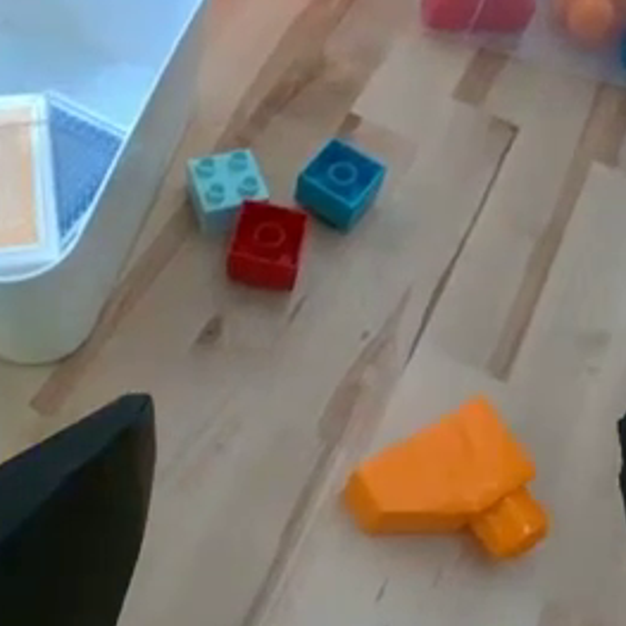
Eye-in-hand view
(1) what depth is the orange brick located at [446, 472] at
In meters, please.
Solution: About 0.291 m
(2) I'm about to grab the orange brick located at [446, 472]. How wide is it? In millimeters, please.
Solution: About 37 mm
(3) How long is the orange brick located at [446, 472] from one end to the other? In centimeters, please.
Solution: About 6.7 cm
